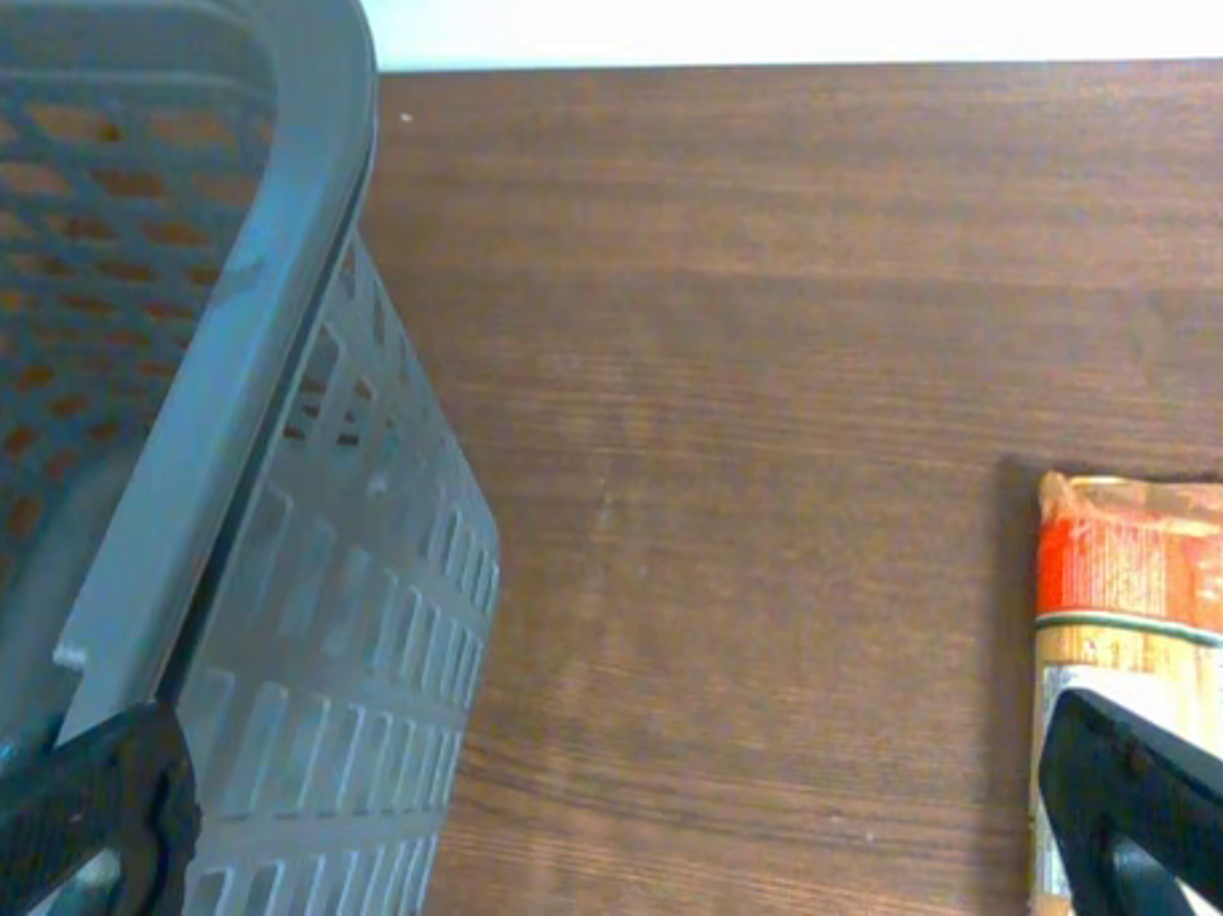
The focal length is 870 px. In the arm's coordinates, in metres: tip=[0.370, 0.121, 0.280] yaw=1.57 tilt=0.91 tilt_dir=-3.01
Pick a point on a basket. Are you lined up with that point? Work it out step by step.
Basket: pixel (33, 356)
Going straight down, the gripper lands at: (740, 818)
Gap right in the picture: about -0.290 m
Gap up in the picture: about 0.180 m
Picture right, in the arm's axes = (cos(yaw), sin(yaw)) = (cos(1.57), sin(1.57)) = (0.001, 1.000)
Picture up, in the arm's axes = (-sin(yaw), cos(yaw)) = (-1.000, 0.001)
Move = gap right * picture right + gap up * picture up = -0.290 * (0.001, 1.000) + 0.180 * (-1.000, 0.001) = (-0.180, -0.290) m
New position = tip + move = (0.370, 0.121) + (-0.180, -0.290) = (0.190, -0.169) m
Length of the move = sqrt((-0.180)^2 + (-0.290)^2) = 0.341 m
Lined up (within 0.02 m)? 0.341 >= 0.02, so no
